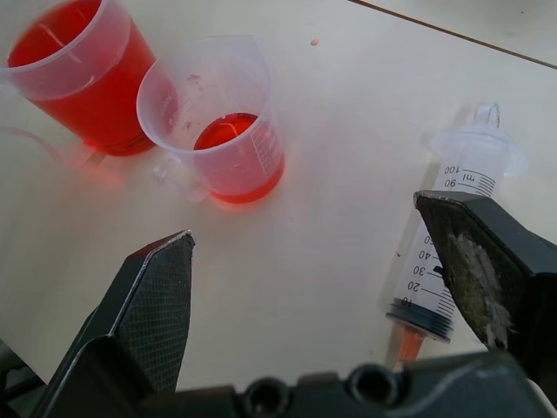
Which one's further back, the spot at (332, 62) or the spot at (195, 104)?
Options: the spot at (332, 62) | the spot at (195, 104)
the spot at (332, 62)
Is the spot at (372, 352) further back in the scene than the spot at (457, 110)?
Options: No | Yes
No
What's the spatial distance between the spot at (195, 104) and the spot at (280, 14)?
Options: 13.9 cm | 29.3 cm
13.9 cm
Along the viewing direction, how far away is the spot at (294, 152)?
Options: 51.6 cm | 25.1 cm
25.1 cm
